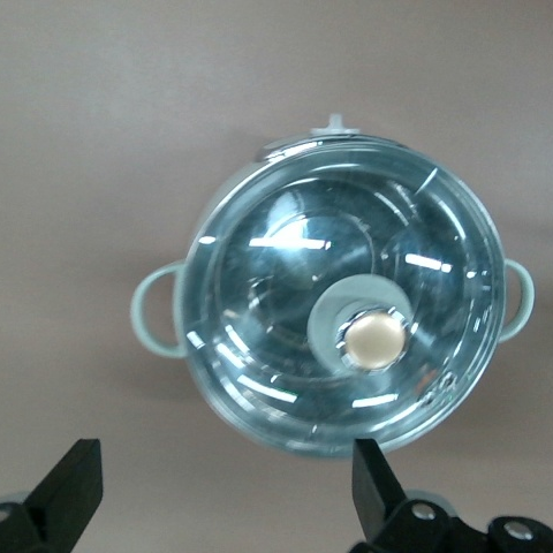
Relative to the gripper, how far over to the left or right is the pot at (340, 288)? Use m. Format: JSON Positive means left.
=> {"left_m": -0.062}
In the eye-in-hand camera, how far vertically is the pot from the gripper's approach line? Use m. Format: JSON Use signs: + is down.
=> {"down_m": -0.048}
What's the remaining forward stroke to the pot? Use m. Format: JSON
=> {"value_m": 0.114}
